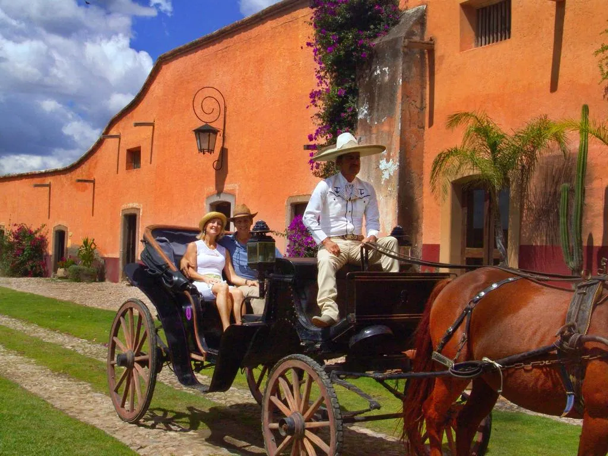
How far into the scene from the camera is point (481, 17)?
1010cm

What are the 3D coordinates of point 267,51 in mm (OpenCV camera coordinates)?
(-745, -3594, 14188)

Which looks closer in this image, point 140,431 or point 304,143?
point 140,431

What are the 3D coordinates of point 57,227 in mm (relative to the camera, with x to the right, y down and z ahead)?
(-8420, -10, 23719)

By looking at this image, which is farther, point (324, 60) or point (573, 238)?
point (324, 60)

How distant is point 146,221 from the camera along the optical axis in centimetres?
1833

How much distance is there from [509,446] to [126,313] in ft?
11.5

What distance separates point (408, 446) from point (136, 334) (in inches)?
109

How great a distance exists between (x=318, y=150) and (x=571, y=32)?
4794mm

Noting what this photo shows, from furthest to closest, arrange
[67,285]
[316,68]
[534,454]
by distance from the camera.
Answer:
[67,285] > [316,68] > [534,454]

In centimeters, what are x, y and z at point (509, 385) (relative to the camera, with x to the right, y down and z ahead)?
(117, 90, 396)

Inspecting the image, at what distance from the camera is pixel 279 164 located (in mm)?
13672

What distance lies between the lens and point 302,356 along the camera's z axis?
4.47m

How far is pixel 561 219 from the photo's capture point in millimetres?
8023

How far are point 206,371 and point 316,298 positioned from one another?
353 centimetres

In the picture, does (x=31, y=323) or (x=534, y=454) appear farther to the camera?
(x=31, y=323)

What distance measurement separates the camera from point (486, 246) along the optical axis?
9797 mm

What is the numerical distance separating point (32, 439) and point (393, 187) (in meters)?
6.62

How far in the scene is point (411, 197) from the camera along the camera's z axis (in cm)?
1045

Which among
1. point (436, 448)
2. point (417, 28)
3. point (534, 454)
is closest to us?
point (436, 448)

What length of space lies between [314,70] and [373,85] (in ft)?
6.88

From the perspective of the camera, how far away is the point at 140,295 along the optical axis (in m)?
16.4

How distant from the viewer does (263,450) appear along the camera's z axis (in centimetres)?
522
